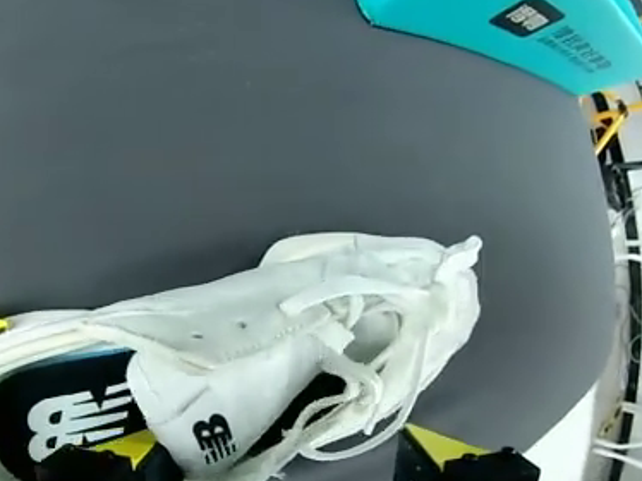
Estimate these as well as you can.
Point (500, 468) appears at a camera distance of 6.8 centimeters.
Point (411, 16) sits 24.3 centimeters from the camera.
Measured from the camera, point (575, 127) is 38.5 centimeters away.
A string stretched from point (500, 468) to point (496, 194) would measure 26.1 centimeters.
